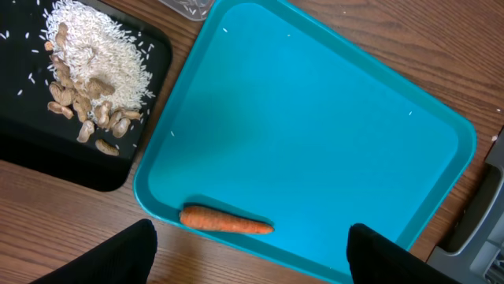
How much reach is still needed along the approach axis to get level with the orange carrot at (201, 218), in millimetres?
Looks like 177 millimetres.
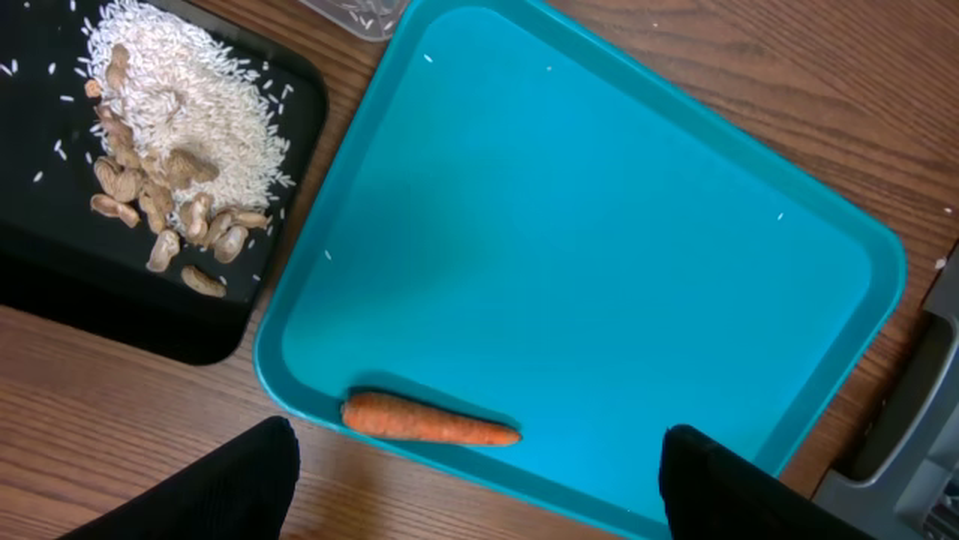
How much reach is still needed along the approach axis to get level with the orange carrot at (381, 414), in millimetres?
Looks like 177 millimetres.
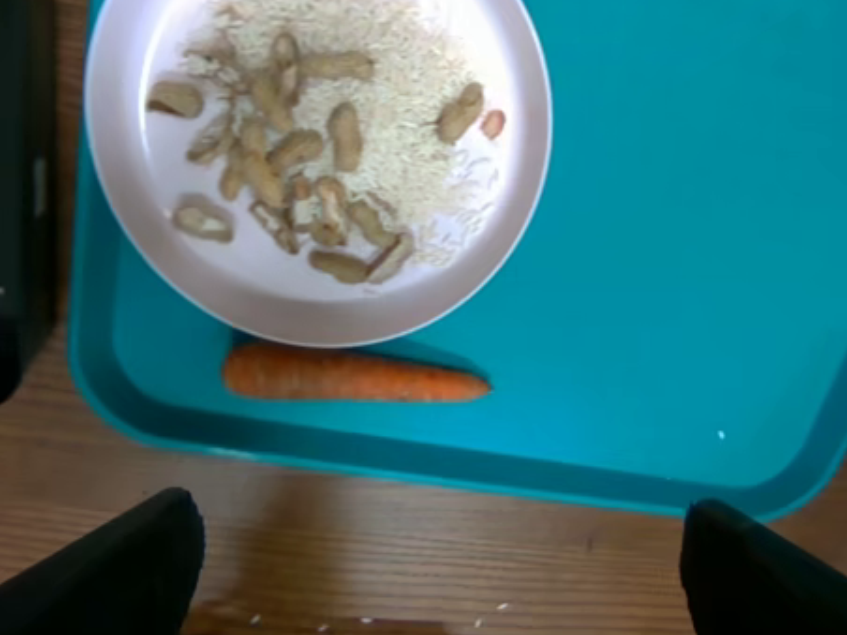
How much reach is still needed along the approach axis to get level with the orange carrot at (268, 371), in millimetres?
Looks like 163 millimetres.
